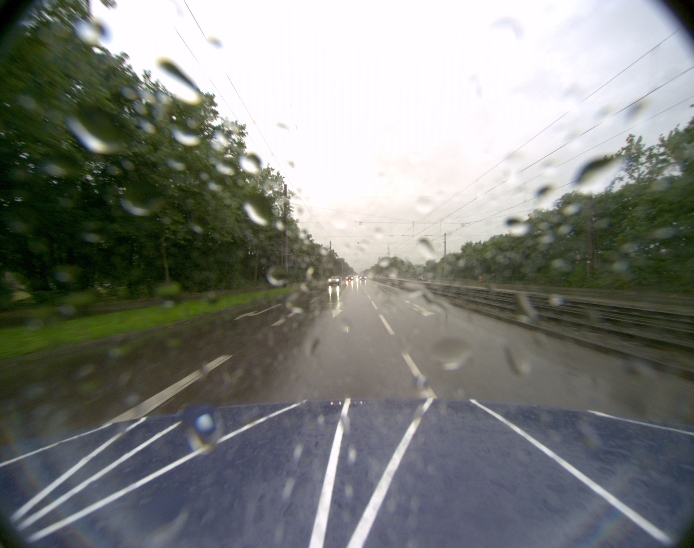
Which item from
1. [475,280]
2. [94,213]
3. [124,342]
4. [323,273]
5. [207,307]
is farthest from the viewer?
[323,273]

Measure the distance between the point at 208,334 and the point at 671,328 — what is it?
43.9 feet

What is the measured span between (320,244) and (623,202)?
55.0m

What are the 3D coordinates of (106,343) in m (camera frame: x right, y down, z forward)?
(-6.37, 1.75, 6.41)

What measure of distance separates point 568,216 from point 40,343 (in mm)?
42679

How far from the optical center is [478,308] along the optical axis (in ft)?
37.6

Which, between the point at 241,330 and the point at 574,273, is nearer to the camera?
the point at 241,330

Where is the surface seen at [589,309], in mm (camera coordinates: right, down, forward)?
(10616, 1439, 10723)

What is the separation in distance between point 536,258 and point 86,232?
44095mm

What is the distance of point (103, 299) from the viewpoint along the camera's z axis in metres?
14.1

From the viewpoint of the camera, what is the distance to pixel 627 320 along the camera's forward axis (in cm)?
792

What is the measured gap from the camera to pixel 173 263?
19.0 metres

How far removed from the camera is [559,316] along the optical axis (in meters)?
8.81

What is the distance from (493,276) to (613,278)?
19146 millimetres

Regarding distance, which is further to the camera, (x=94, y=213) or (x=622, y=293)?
(x=622, y=293)

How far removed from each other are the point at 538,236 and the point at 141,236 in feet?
150

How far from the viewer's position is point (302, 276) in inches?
1843

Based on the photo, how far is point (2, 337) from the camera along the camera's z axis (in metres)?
7.09

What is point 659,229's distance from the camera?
1987 centimetres

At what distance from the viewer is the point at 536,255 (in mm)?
32740

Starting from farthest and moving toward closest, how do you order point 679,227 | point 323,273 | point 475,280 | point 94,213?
1. point 323,273
2. point 475,280
3. point 679,227
4. point 94,213

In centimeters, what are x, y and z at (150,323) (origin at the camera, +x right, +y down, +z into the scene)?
(-671, 158, 825)

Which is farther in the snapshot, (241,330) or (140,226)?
(140,226)
